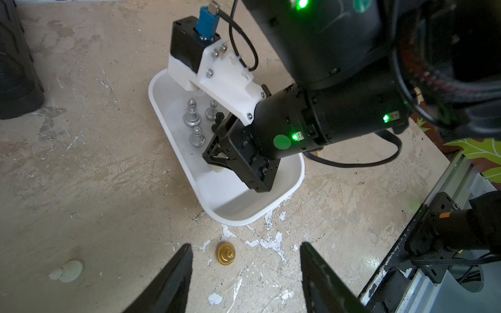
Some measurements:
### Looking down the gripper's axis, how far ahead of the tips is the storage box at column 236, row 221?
The storage box at column 236, row 221 is 8.7 cm ahead.

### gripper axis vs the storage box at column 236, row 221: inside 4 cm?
nope

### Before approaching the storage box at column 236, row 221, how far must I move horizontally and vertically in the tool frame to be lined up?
Move 1.5 cm left and 7.0 cm down.

